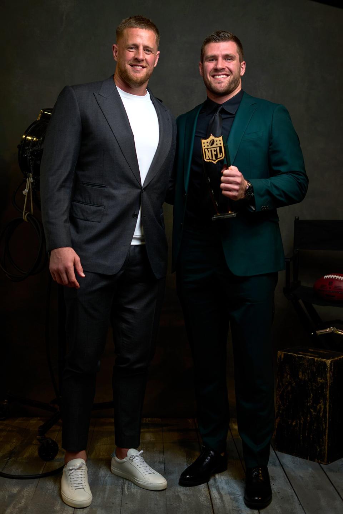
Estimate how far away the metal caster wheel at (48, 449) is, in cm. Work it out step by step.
Edge pixels: (47, 437), (47, 461)
True size ≈ 11.3 cm
Apparent size = 461 − 437 = 24 px
Focal length ≈ 500 px
Depth = focal length × true size / apparent size = 500 × 11.3 / 24 = 235.4 cm
